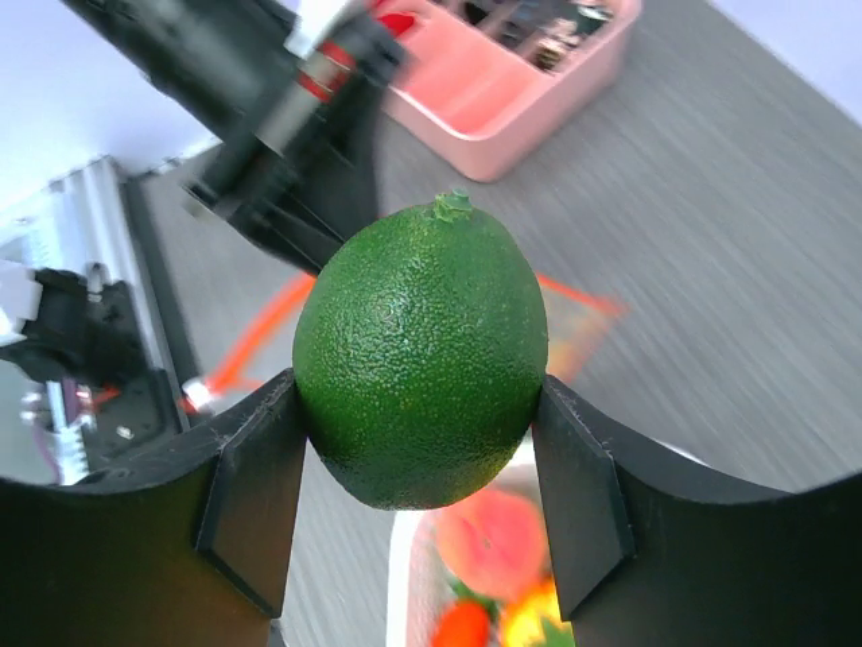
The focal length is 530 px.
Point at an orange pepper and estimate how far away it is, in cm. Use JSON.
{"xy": [465, 623], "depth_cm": 37.7}
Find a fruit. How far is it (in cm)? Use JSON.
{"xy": [420, 340], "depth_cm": 11.2}
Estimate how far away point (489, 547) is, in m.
0.366
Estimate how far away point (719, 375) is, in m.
0.449
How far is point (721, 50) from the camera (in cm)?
57.4
